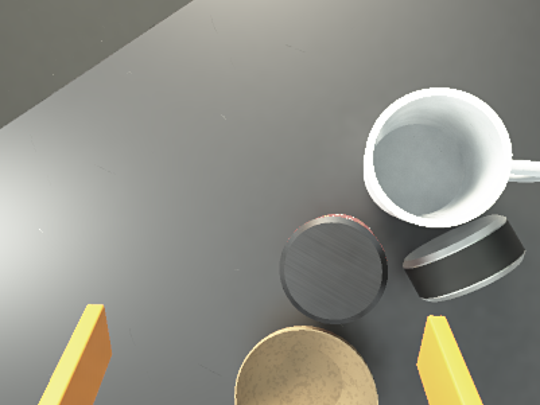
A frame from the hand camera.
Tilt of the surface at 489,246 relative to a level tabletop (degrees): 21
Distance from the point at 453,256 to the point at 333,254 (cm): 9
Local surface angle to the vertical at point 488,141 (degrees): 0
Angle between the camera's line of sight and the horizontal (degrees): 81
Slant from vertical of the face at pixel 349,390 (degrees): 55
